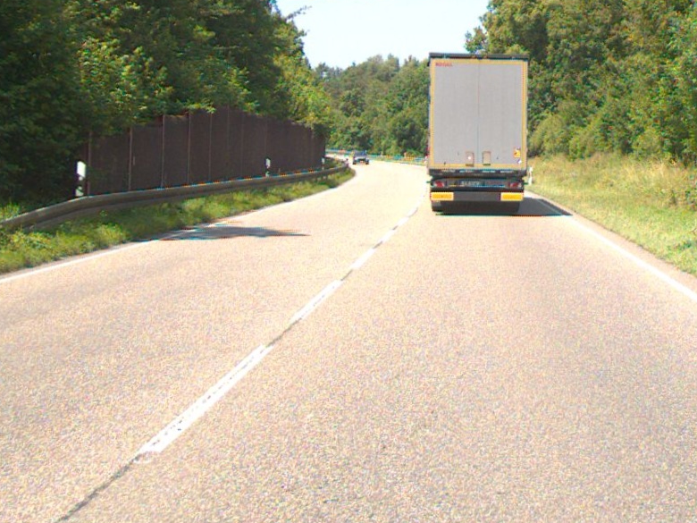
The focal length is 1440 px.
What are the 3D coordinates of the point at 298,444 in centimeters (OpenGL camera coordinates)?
(-25, -91, -778)

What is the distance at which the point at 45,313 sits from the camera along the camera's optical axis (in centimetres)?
1439

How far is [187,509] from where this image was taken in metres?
6.46

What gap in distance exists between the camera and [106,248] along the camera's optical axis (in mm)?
24253

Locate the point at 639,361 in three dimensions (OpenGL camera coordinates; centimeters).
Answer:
(216, -72, -1066)

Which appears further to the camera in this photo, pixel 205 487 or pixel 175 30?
pixel 175 30

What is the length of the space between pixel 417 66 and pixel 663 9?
14254 millimetres

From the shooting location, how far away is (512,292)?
15967 millimetres

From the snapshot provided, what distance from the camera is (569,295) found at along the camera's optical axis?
15492 mm

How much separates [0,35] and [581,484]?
25.6 meters

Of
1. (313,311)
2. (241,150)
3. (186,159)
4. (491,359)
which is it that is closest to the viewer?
(491,359)

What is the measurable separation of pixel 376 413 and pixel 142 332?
178 inches

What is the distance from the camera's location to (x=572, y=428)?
318 inches

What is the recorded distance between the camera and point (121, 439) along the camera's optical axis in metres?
7.94

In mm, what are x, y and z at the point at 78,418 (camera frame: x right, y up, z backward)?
(-1540, -855, -8699)

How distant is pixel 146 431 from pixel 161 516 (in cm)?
188

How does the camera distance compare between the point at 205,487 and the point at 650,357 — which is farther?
the point at 650,357

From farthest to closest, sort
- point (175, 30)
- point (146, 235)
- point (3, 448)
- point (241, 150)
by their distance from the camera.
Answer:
1. point (241, 150)
2. point (175, 30)
3. point (146, 235)
4. point (3, 448)

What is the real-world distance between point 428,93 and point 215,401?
89.2 ft

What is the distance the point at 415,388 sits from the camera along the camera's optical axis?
378 inches

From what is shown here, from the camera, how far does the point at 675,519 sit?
6.11 metres

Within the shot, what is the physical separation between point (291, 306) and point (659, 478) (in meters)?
8.11
